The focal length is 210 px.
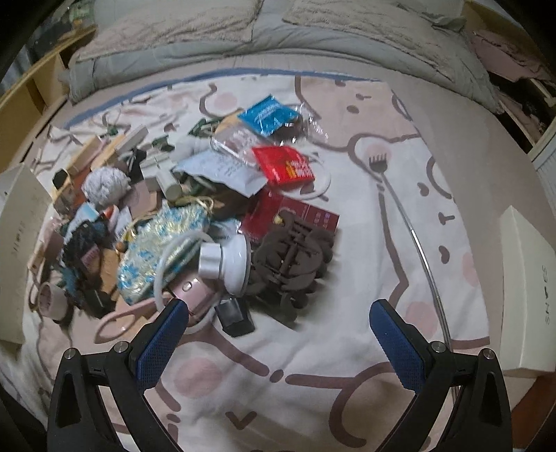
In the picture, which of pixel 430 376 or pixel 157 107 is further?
pixel 157 107

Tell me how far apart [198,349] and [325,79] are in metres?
0.512

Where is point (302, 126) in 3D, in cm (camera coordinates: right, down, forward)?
(3.7, -17.6, 30.4)

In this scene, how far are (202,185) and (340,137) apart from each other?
221 mm

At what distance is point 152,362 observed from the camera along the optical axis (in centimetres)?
6.3

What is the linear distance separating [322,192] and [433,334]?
21.9cm

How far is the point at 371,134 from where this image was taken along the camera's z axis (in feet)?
0.979

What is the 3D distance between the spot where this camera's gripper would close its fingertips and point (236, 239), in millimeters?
63

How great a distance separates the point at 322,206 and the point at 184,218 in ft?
0.495

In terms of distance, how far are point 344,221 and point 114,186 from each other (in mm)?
283

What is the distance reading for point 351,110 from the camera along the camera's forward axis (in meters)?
0.323

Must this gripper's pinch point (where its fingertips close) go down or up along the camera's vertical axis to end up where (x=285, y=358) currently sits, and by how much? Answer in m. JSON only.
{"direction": "down", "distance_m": 0.069}

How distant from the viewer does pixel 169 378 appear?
163 millimetres

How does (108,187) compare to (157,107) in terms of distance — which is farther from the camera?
(157,107)

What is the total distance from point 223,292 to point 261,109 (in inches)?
9.61

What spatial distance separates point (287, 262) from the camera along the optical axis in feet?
0.512

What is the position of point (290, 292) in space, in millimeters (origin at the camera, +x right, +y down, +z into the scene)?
(8, 40, 153)

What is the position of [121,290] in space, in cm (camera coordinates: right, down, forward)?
(-14.9, 4.9, 15.8)

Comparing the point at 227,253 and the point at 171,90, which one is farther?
the point at 171,90

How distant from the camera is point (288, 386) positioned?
6.13 inches

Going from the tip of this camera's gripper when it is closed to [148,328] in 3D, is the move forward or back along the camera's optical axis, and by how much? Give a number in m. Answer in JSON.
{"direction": "back", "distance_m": 0.055}

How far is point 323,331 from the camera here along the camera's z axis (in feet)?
0.583

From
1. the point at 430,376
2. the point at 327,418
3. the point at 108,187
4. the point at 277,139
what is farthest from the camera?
the point at 277,139

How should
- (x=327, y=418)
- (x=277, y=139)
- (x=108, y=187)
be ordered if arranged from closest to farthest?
(x=327, y=418) → (x=108, y=187) → (x=277, y=139)

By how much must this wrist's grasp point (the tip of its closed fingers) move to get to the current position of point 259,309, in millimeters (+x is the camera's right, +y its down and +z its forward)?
(-19, 29, 61)

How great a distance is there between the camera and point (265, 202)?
21.5 cm

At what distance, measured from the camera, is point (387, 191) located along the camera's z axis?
250 millimetres
